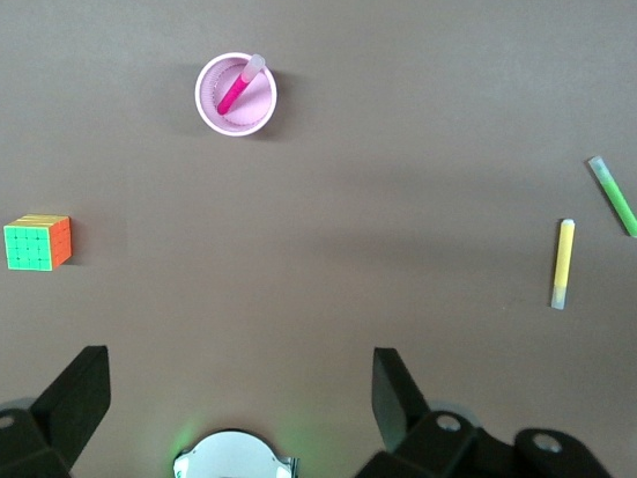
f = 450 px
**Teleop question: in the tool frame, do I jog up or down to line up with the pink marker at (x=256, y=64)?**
up

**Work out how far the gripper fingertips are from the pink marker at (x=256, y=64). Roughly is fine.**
approx. 38 cm

